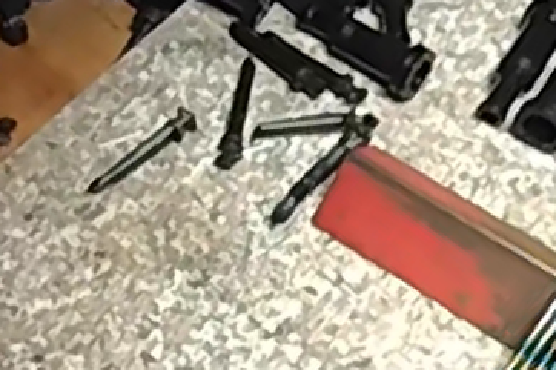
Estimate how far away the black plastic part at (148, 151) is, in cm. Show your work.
Edge pixels: (95, 194), (193, 113)
Physical size ≈ 5.7 cm
Size in the image = √((193 − 95)² + (194 − 113)²) = 127 px
Focal length ≈ 1070 px
Depth = focal length × physical size ÷ size in the image = 1070 × 5.7 ÷ 127 = 48.0 cm
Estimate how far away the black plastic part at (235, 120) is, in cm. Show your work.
Edge pixels: (252, 59), (225, 170)
Physical size ≈ 5.2 cm
Size in the image = √((252 − 225)² + (170 − 59)²) = 114 px
Depth = focal length × physical size ÷ size in the image = 1070 × 5.2 ÷ 114 = 48.8 cm
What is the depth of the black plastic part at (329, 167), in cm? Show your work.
Edge pixels: (368, 113), (278, 225)
Physical size ≈ 6.2 cm
Size in the image = √((368 − 278)² + (225 − 113)²) = 144 px
Depth = focal length × physical size ÷ size in the image = 1070 × 6.2 ÷ 144 = 46.1 cm
